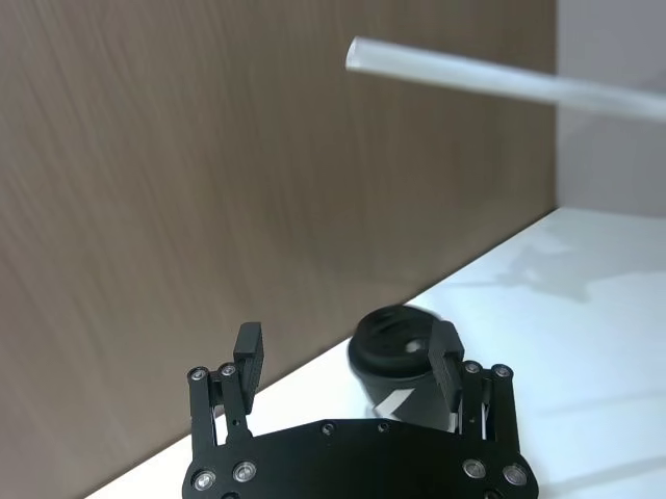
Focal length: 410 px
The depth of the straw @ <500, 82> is 135 mm.
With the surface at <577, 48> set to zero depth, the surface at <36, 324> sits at -325 mm.
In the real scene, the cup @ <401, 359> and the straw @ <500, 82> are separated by 214 mm, point to point.
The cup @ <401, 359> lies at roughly 301 mm from the camera.
